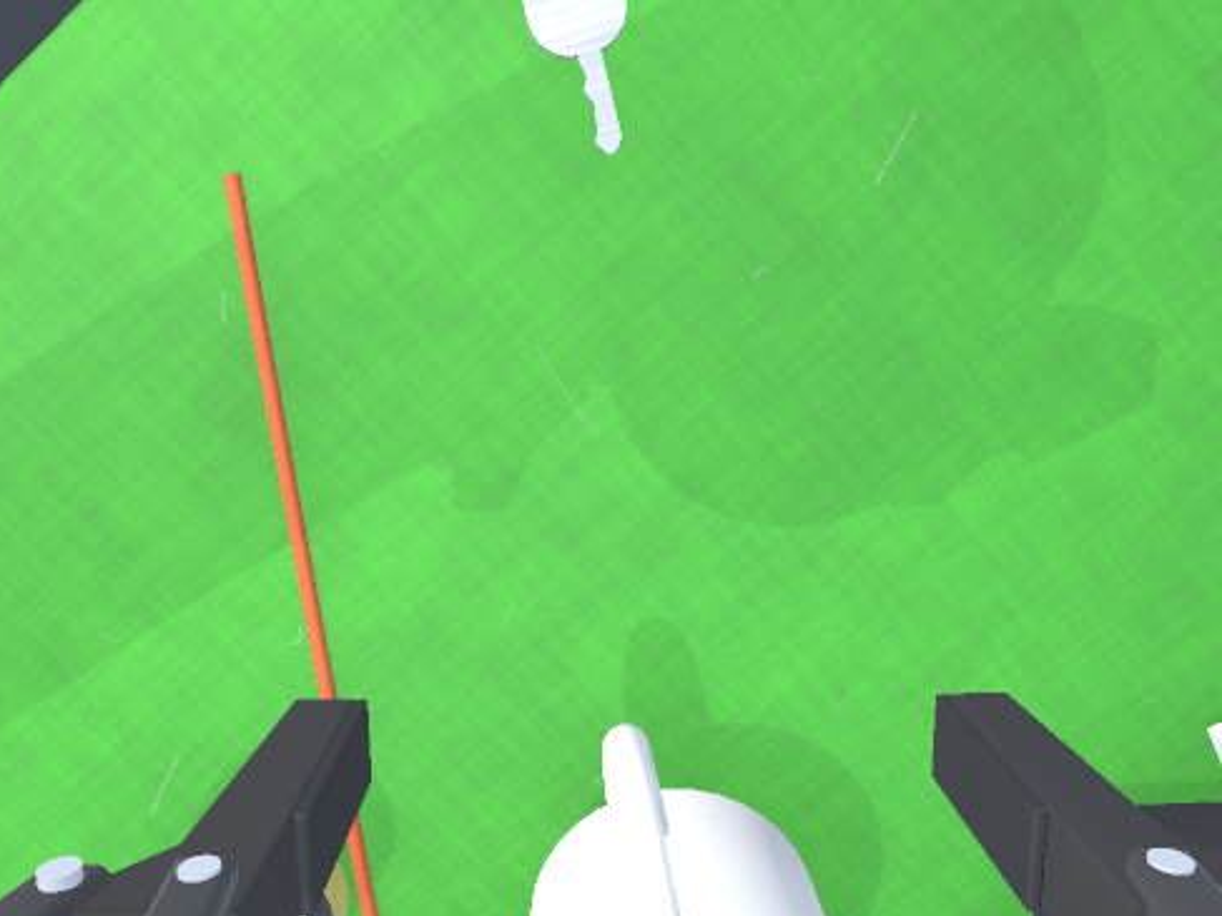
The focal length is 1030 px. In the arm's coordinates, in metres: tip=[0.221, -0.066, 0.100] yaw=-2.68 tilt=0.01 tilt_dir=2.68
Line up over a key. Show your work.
Key: at (583, 43)
Going straight down, the gripper lands at: (625, 572)
Error right in the image: about -0.009 m
Error up in the image: about 0.123 m
Image right, in the arm's axes = (cos(yaw), sin(yaw)) = (cos(-2.68), sin(-2.68)) = (-0.895, -0.445)
Image up, in the arm's axes = (-sin(yaw), cos(yaw)) = (0.445, -0.895)
Move = error right * image right + error up * image up = -0.009 * (-0.895, -0.445) + 0.123 * (0.445, -0.895) = (0.063, -0.106) m
Target = tip + move = (0.221, -0.066) + (0.063, -0.106) = (0.284, -0.172) m
Distance to move = sqrt(0.063^2 + (-0.106)^2) = 0.123 m
Lined up before the move (within 0.02 m)? 0.123 >= 0.02, so no
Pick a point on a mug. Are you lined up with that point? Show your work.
Mug: at (711, 867)
Going straight down, the gripper lands at: (625, 572)
Error right in the image: about 0.018 m
Error up in the image: about -0.059 m
Image right, in the arm's axes = (cos(yaw), sin(yaw)) = (cos(-2.68), sin(-2.68)) = (-0.895, -0.445)
Image up, in the arm's axes = (-sin(yaw), cos(yaw)) = (0.445, -0.895)
Move = error right * image right + error up * image up = 0.018 * (-0.895, -0.445) + (-0.059) * (0.445, -0.895) = (-0.042, 0.045) m
Target = tip + move = (0.221, -0.066) + (-0.042, 0.045) = (0.179, -0.021) m
Distance to move = sqrt((-0.042)^2 + 0.045^2) = 0.062 m
Lined up (within 0.02 m)? 0.062 >= 0.02, so no
